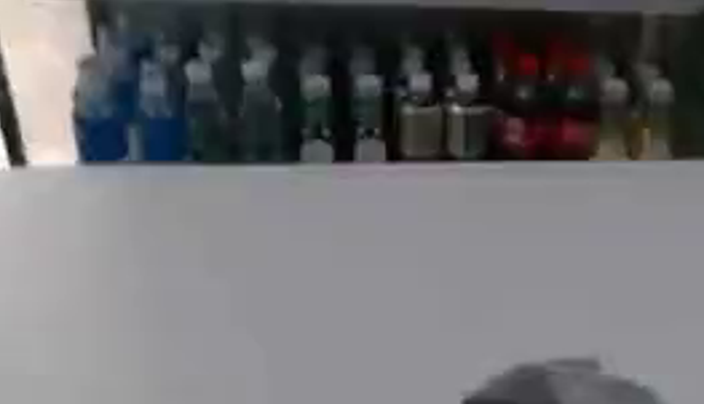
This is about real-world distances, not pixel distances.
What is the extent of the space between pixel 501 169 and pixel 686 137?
913 millimetres

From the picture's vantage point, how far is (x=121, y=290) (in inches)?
16.08

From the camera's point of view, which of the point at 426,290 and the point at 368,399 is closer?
the point at 368,399

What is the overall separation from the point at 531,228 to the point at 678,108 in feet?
3.27

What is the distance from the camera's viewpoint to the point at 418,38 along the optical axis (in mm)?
1452

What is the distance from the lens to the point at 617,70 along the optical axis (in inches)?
53.91

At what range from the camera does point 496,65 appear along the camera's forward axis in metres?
1.31

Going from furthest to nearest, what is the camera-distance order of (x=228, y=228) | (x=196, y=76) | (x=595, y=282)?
(x=196, y=76), (x=228, y=228), (x=595, y=282)

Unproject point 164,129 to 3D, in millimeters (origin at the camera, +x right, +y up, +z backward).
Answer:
(-245, 95, -1301)

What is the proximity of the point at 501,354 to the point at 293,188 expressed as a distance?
0.587 feet

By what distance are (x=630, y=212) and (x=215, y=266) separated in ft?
0.70

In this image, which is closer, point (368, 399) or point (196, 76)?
point (368, 399)

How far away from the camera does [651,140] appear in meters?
1.31

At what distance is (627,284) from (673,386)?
0.08m

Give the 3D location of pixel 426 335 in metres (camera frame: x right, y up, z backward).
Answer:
(0.032, -0.056, -0.368)

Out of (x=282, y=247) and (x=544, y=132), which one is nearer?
(x=282, y=247)

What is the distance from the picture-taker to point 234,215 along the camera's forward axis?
1.530 feet

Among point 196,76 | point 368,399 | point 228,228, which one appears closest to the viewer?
point 368,399

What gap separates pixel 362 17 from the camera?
1473 mm

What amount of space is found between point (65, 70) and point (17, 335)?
1625 mm

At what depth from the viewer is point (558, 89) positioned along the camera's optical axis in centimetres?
127.8

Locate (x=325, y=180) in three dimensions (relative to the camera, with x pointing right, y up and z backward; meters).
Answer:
(-0.012, 0.011, -0.499)

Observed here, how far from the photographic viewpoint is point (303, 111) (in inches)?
51.62
